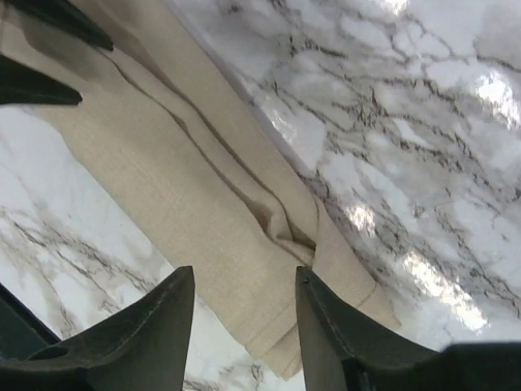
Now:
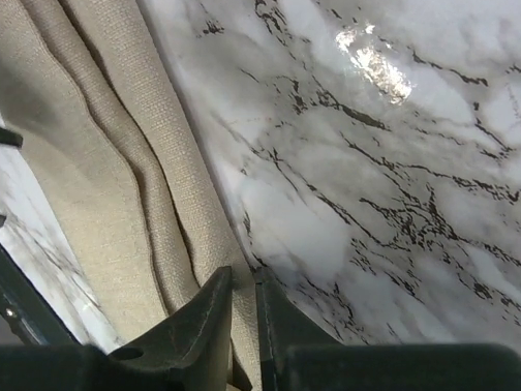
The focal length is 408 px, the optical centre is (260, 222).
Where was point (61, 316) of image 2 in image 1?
[30, 305]
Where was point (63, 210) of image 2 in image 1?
[93, 155]
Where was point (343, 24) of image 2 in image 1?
[320, 1]
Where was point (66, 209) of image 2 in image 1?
[97, 153]
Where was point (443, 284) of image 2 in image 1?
[383, 148]
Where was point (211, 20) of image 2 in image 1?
[234, 4]
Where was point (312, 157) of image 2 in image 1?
[301, 83]
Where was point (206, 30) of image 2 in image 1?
[230, 10]
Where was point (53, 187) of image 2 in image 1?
[86, 136]
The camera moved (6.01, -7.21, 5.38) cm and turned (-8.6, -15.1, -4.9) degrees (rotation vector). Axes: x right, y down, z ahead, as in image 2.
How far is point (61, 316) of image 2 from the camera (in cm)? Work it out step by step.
Match in image 1: (30, 305)
Lens distortion: small
Without the rotation = (30, 305) rotated by (8.6, 15.1, 4.9) degrees = (155, 224)
Shift in x = 155 - 61 = 94 px
Pixels from centre = 155 - 260 = -105 px
Depth = (focal length * move right - pixels from centre * move ahead) / shift = (408 * 6.01 - (-105) * 5.38) / 94 = (2452.08 - (-564.9)) / 94 = 3016.98 / 94 = 32.1 cm
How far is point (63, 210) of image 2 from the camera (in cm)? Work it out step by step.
Match in image 1: (93, 155)
Lens distortion: small
Without the rotation = (93, 155) rotated by (8.6, 15.1, 4.9) degrees = (214, 87)
Shift in x = 214 - 63 = 151 px
Pixels from centre = 214 - 260 = -46 px
Depth = (focal length * move right - pixels from centre * move ahead) / shift = (408 * 6.01 - (-46) * 5.38) / 151 = (2452.08 - (-247.48)) / 151 = 2699.56 / 151 = 17.9 cm
